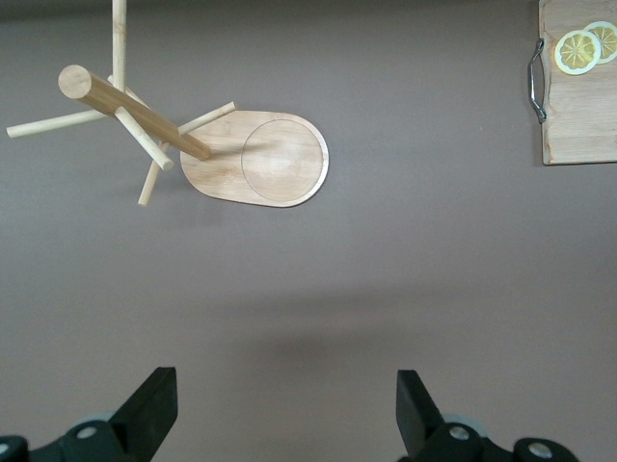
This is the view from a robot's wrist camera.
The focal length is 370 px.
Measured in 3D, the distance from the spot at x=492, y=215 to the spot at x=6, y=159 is 739mm.
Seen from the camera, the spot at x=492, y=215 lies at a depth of 546mm.
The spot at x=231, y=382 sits 571mm from the camera.
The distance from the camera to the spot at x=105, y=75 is 557mm.
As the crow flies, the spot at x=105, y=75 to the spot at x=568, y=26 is 668mm.
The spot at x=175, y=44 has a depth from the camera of 551mm.
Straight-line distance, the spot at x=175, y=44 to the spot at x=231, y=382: 517mm.
